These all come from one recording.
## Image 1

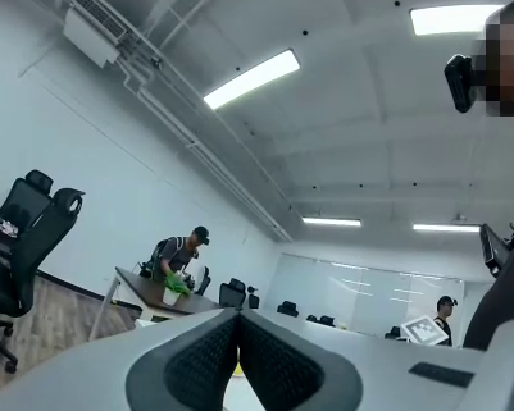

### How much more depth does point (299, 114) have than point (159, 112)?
0.57 m

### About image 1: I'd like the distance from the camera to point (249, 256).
4.85 m

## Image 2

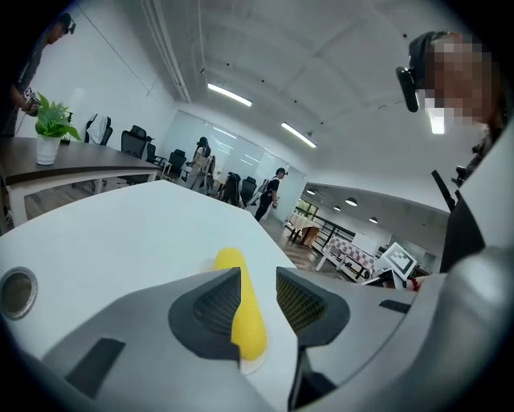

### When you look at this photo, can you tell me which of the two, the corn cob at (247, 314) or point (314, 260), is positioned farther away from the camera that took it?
Point (314, 260)

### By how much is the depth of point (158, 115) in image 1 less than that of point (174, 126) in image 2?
0.49 m

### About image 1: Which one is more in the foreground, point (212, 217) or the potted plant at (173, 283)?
The potted plant at (173, 283)

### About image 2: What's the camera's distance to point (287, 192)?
4.74 m

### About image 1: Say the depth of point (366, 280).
3.94 m

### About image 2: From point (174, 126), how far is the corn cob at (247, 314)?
4.96 m

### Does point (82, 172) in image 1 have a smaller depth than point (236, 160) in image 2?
Yes

